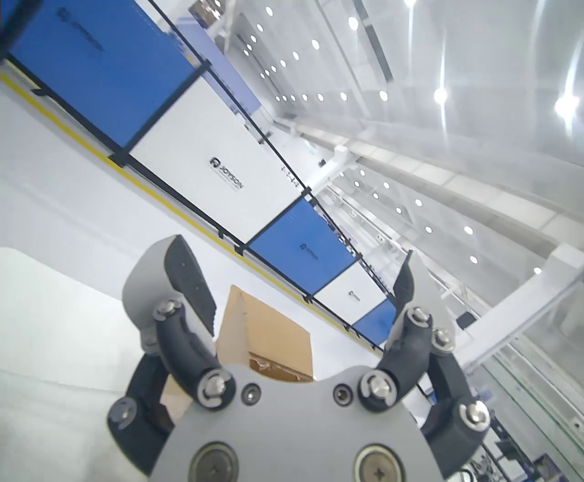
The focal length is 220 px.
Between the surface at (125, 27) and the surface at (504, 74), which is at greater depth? surface at (504, 74)
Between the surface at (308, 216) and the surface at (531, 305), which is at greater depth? surface at (531, 305)
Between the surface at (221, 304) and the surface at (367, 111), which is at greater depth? surface at (367, 111)
